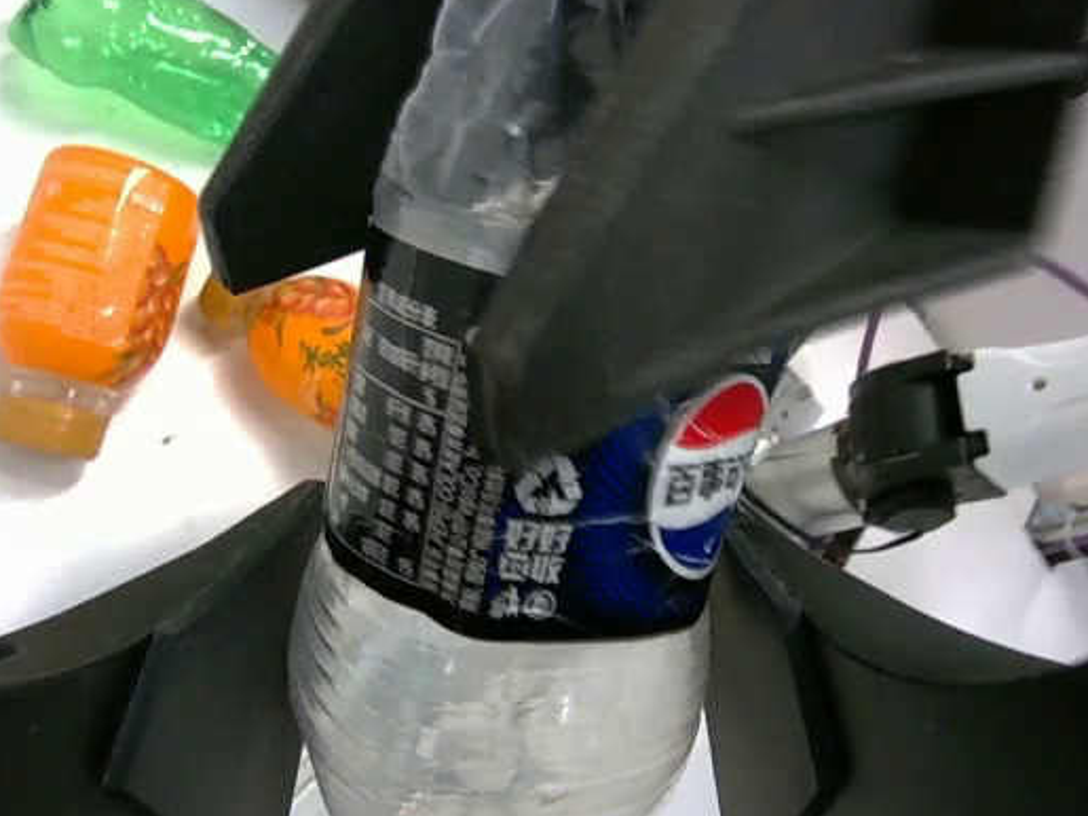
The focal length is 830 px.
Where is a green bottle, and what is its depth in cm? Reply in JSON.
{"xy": [108, 28], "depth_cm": 35.2}
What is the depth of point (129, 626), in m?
0.083
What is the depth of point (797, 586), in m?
0.093
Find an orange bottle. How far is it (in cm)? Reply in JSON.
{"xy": [96, 271], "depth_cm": 30.5}
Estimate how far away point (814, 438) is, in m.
0.504
